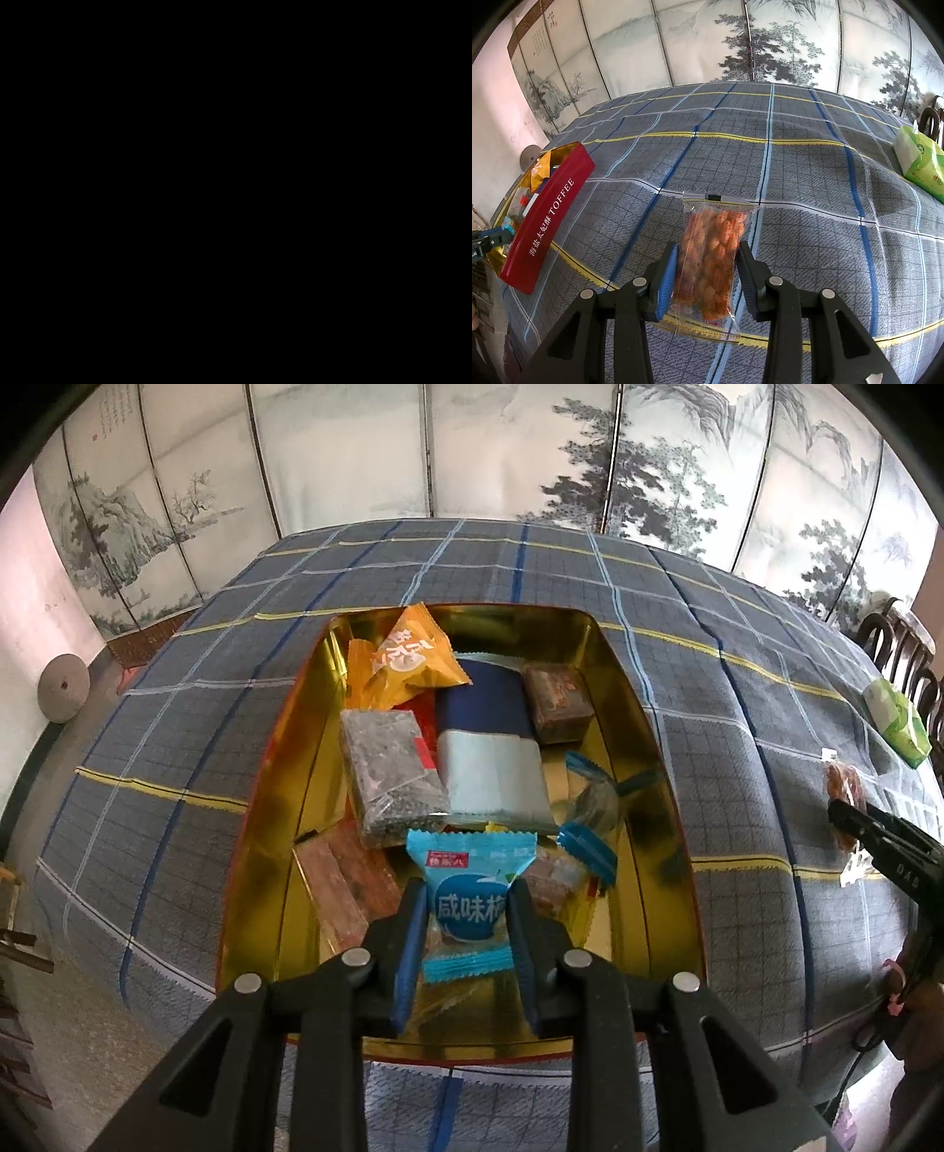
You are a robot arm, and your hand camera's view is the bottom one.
If I'm looking through this camera, how far away is point 193,797? Tell me briefly. Somewhere near 19.5 centimeters.
Is the orange pouch at pixel 408,656 less than 10 centimeters out from the lens? Reply YES or NO. NO.
Figure out whether the brown block at pixel 558,704 or the gold tin at pixel 641,716 is nearer the camera. Answer in a sentence. That's the gold tin.
The dark bar at pixel 387,769 or the light-blue packet at pixel 469,887, which one's closer? Tell me briefly. Going with the light-blue packet.
Let me know whether point 351,729 is farther from the camera than 20 centimeters. Reply YES or NO. NO.
what is distance of point 464,1049 to the camera
Answer in a sentence. It's about 9.1 centimeters away.
